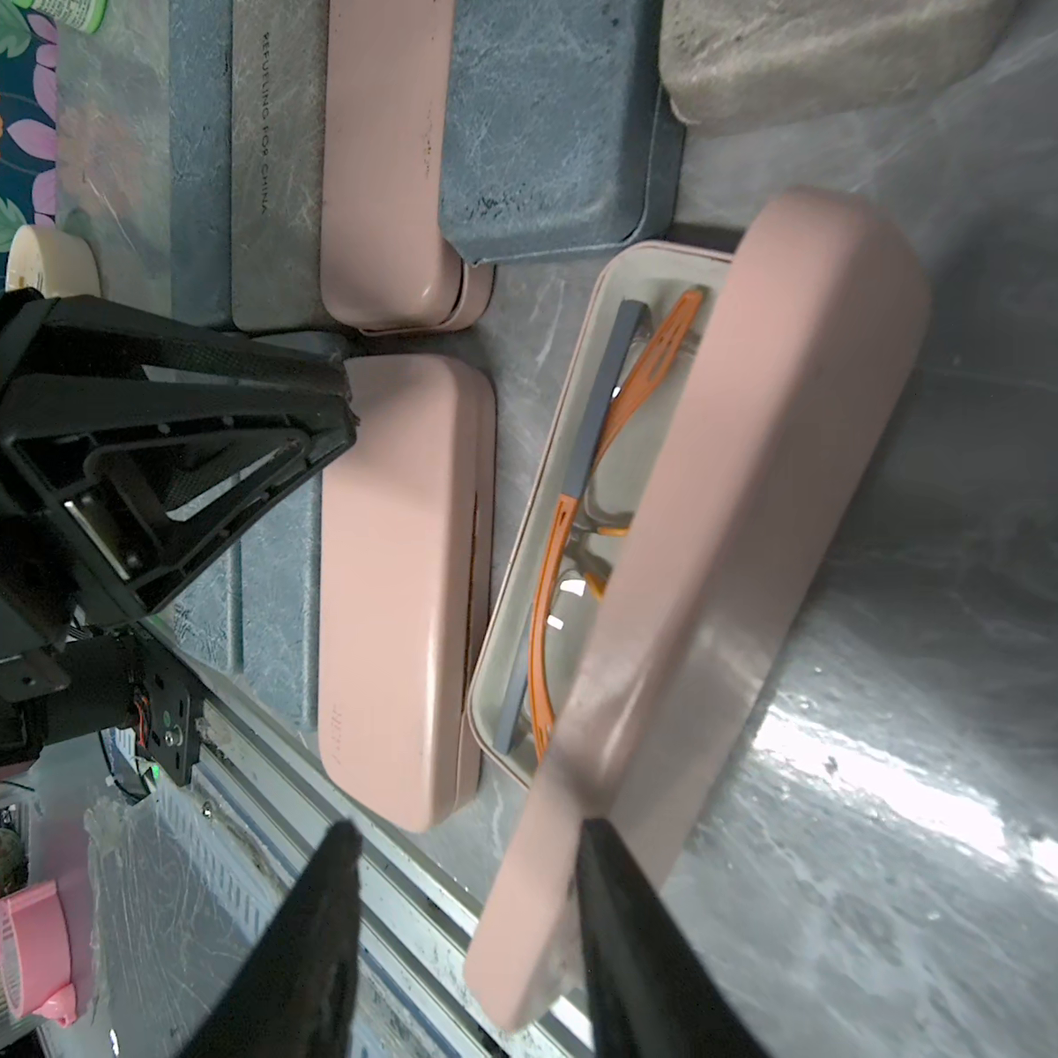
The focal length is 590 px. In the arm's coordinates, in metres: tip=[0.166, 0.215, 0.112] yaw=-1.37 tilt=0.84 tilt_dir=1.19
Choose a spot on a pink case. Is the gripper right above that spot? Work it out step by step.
Pink case: at (405, 509)
Going straight down, the gripper lands at: (528, 804)
Gap right in the picture ≈ -0.090 m
Gap up in the picture ≈ 0.049 m
Picture right, in the arm's axes = (cos(yaw), sin(yaw)) = (cos(-1.37), sin(-1.37)) = (0.199, -0.980)
Picture up, in the arm's axes = (-sin(yaw), cos(yaw)) = (0.980, 0.199)
Move = gap right × picture right + gap up × picture up = -0.090 × (0.199, -0.980) + 0.049 × (0.980, 0.199) = (0.030, 0.098) m
Target = tip + move = (0.166, 0.215) + (0.030, 0.098) = (0.196, 0.313) m
Distance to move = √(0.030² + 0.098²) = 0.102 m
Lined up (within 0.02 m)? 0.102 ≥ 0.02, so no
